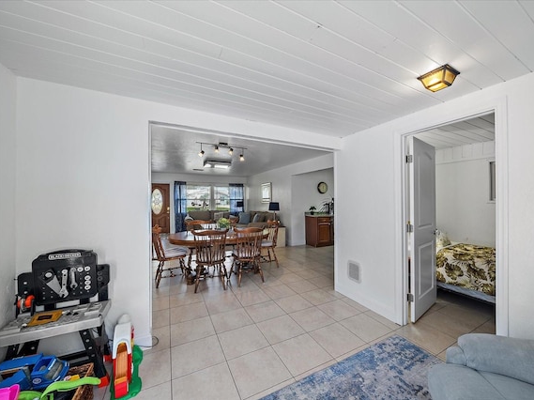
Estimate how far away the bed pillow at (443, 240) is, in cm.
361.5
